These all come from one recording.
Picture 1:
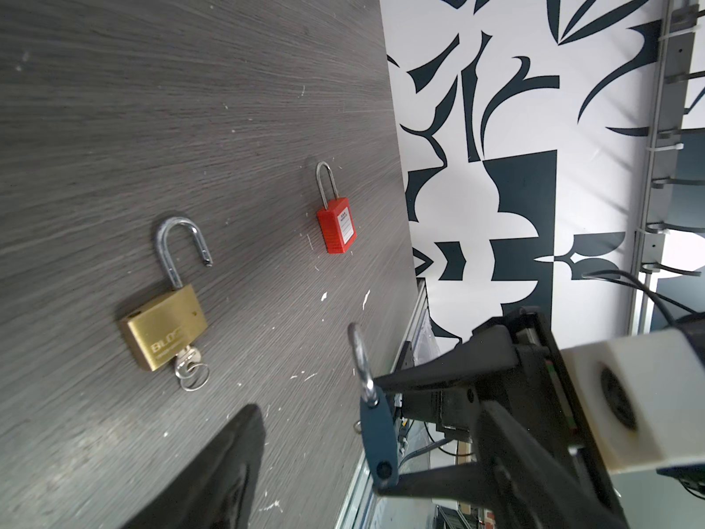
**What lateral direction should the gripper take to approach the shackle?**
left

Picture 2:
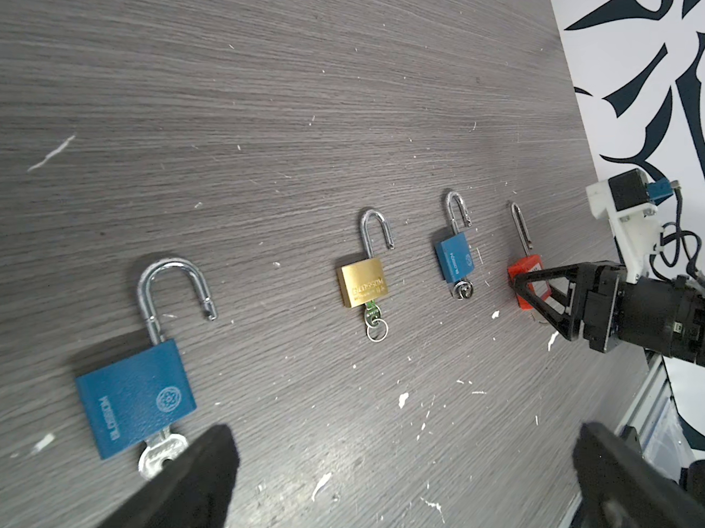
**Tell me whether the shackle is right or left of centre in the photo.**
left

